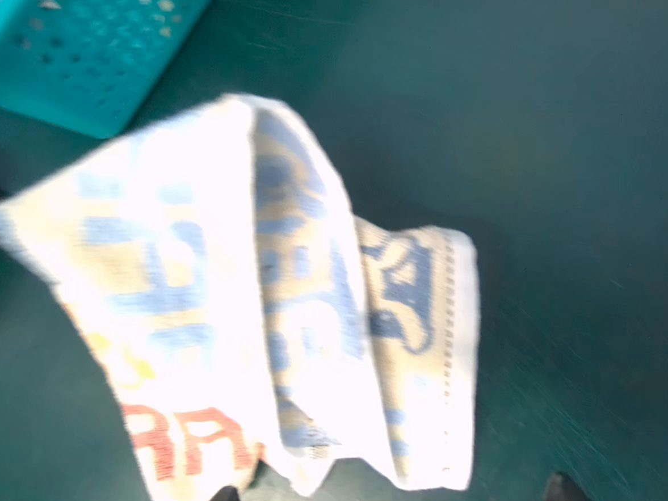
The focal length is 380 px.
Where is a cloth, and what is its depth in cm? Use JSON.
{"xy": [280, 328], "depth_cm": 18.1}
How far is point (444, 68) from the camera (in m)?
0.244
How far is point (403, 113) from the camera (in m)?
0.244
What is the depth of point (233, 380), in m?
0.182
